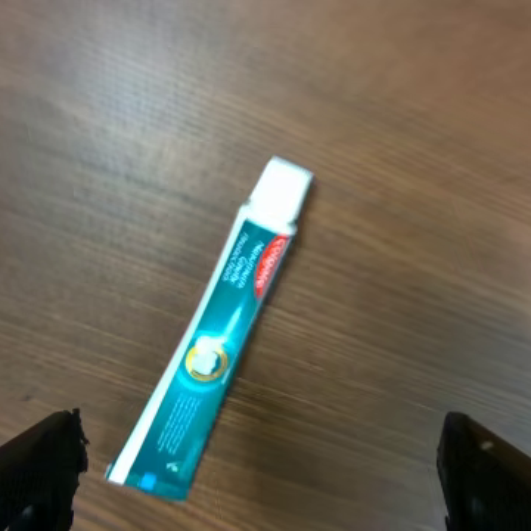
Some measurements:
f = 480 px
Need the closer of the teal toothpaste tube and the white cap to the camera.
Measured from the camera, the closer of the teal toothpaste tube and the white cap is the white cap.
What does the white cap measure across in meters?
The width of the white cap is 0.017 metres.
